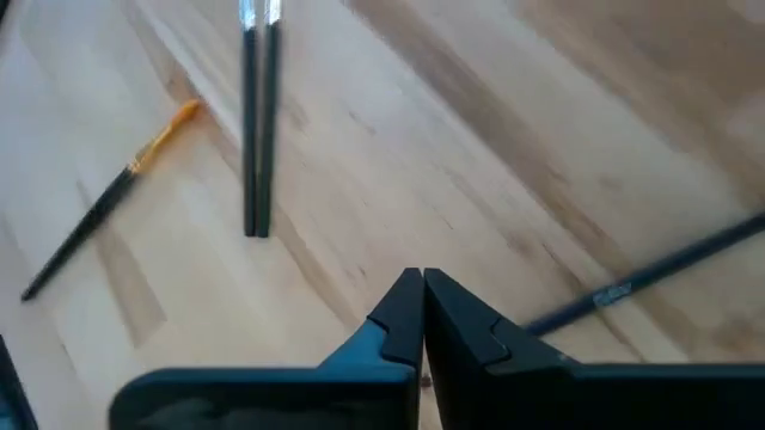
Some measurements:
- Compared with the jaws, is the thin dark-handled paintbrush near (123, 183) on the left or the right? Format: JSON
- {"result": "left"}
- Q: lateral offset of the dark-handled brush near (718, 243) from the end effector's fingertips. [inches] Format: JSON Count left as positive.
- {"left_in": -3.8}
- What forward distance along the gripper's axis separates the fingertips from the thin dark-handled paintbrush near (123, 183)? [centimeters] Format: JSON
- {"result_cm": 12.2}
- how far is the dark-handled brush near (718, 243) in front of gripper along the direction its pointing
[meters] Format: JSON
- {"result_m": 0.018}
